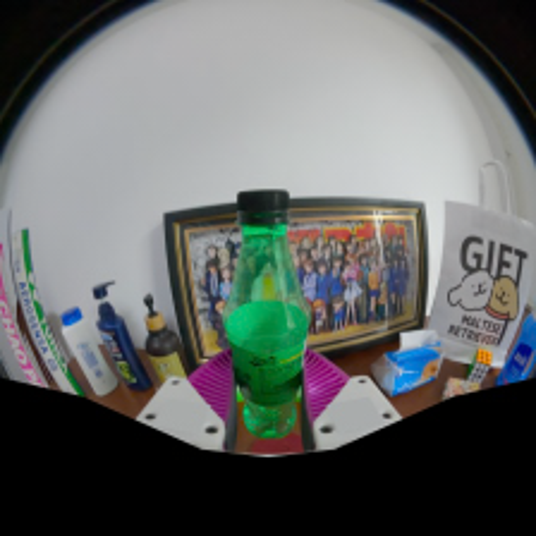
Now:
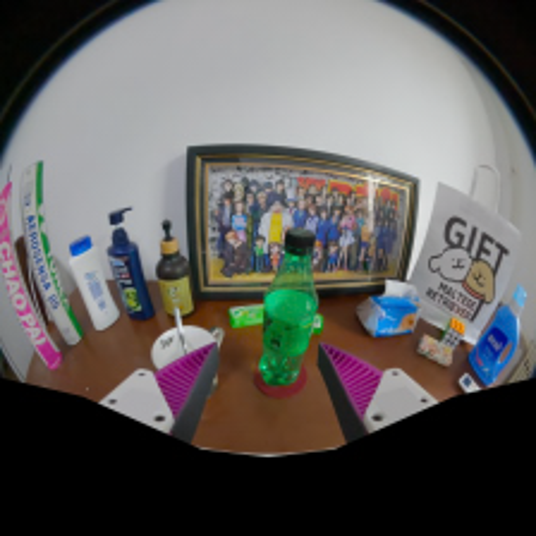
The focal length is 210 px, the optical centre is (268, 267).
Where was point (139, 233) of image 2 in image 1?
[131, 303]
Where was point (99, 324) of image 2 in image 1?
[98, 390]
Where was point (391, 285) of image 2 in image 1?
[407, 338]
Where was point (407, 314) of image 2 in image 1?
[429, 362]
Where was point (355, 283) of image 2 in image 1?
[368, 337]
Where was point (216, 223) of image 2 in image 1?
[204, 293]
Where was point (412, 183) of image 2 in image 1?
[417, 209]
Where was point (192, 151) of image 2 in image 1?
[169, 218]
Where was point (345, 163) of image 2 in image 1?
[339, 205]
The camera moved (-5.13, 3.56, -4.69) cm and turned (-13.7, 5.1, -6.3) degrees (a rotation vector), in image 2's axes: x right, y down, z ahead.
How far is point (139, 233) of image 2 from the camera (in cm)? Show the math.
Same point in image 1: (131, 303)
Lens distortion: too large to triangulate
Depth by eye ~ 48.5 cm
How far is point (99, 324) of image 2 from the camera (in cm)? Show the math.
Same point in image 1: (98, 390)
Lens distortion: too large to triangulate
Depth by eye ~ 33.9 cm
